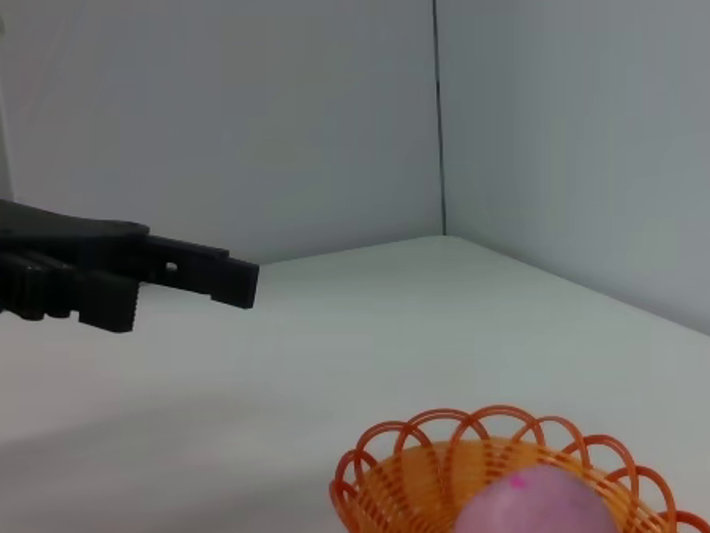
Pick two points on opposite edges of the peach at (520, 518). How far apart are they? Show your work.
Physical size ~ 5.7 cm
Edge pixels: (457, 518), (612, 518)
Size in pixels = 612 - 457 = 155 px
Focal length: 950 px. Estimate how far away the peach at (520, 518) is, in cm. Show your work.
Distance = focal length * physical size / size in pixels = 950 * 5.7 / 155 = 34.9 cm
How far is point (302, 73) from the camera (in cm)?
88.1
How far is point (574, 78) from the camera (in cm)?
75.5
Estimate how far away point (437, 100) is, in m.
0.950
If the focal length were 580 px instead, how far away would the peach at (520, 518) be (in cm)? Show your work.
Distance = focal length * physical size / size in pixels = 580 * 5.7 / 155 = 21.3 cm
